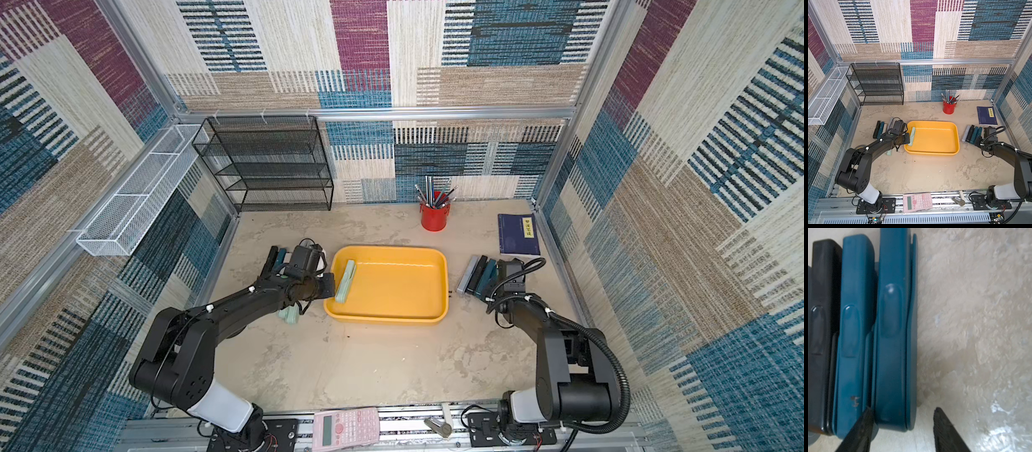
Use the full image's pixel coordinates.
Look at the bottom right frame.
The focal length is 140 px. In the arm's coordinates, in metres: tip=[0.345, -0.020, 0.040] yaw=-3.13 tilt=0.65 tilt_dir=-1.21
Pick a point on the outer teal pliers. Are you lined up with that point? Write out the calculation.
Outer teal pliers: pixel (893, 322)
Spot straight below the gripper: (904, 419)
Gap right in the picture ≈ -0.005 m
Gap up in the picture ≈ 0.060 m
Picture right, in the arm's axes = (cos(yaw), sin(yaw)) = (cos(-3.13), sin(-3.13)) = (-1.000, -0.012)
Picture up, in the arm's axes = (-sin(yaw), cos(yaw)) = (0.012, -1.000)
Move = gap right × picture right + gap up × picture up = -0.005 × (-1.000, -0.012) + 0.060 × (0.012, -1.000) = (0.006, -0.060) m
Goal = tip + move = (0.345, -0.020) + (0.006, -0.060) = (0.351, -0.080) m
Distance to move = √(0.006² + (-0.060)²) = 0.060 m
Lined up (within 0.02 m)? 0.060 ≥ 0.02, so no
